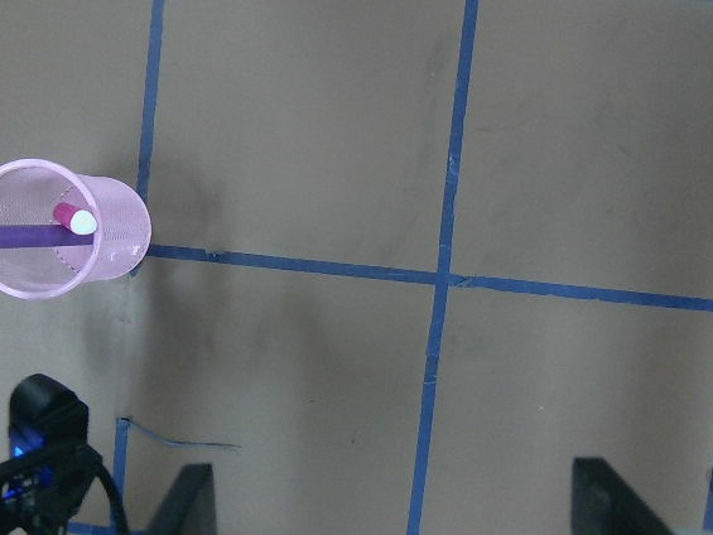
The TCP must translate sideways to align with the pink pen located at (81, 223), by 171 mm to the left.
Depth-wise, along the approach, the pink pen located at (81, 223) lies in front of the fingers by 199 mm.
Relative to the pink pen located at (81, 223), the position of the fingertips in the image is lower.
